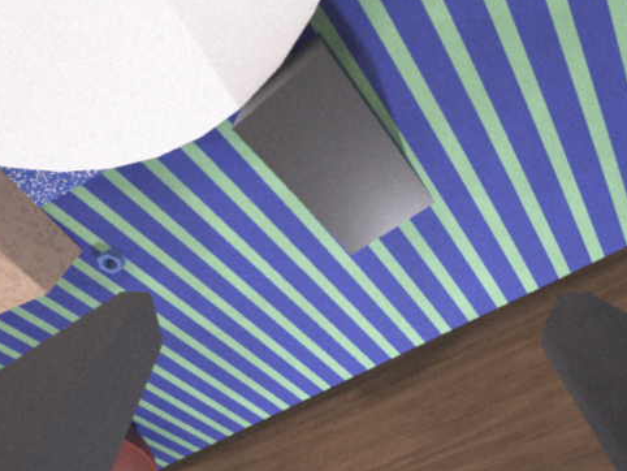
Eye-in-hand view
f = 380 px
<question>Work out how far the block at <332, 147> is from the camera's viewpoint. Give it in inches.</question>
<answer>I'd estimate 5.7in.</answer>
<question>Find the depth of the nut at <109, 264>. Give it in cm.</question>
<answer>Its depth is about 23.3cm.</answer>
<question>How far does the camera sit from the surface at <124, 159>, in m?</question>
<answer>Roughly 0.173m from the viewpoint.</answer>
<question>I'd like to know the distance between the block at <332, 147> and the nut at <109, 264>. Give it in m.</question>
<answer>Around 0.167m.</answer>
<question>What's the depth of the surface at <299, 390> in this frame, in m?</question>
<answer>About 0.316m.</answer>
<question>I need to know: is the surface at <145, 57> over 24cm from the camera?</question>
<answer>Nope.</answer>
